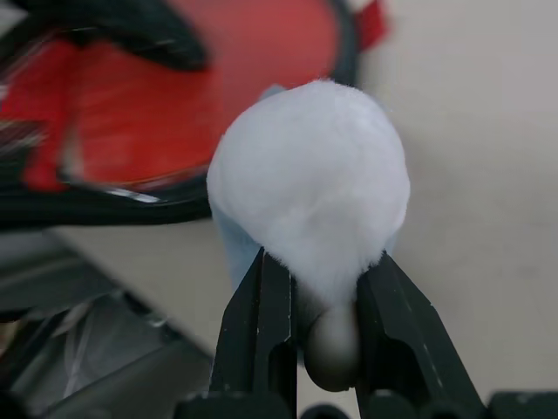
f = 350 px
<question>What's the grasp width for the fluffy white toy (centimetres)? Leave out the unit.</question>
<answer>4.0</answer>
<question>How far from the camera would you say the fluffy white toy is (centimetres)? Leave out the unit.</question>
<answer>7.0</answer>
